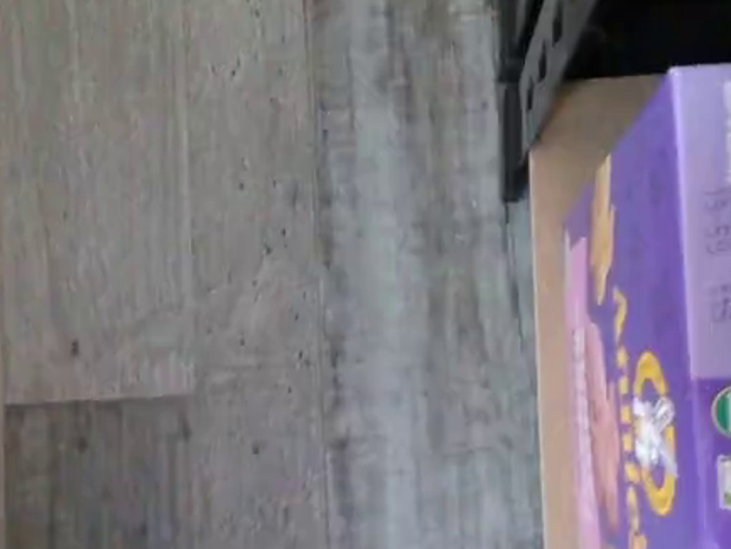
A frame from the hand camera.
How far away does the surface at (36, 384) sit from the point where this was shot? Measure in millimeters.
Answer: Approximately 460 mm
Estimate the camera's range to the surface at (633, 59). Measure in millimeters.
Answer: Approximately 365 mm
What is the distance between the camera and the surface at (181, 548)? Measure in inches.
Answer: Approximately 17.6 in
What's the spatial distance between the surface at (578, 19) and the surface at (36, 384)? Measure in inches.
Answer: Approximately 11.9 in
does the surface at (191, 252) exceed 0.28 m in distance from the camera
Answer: Yes
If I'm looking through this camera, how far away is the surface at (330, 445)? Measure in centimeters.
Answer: Approximately 45.1 cm
